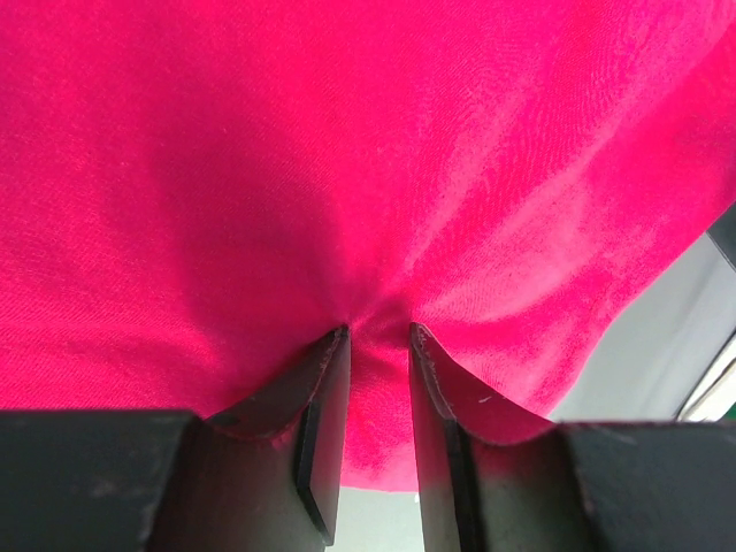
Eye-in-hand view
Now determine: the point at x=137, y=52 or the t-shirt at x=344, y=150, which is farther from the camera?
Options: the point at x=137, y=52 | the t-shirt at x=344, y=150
the t-shirt at x=344, y=150
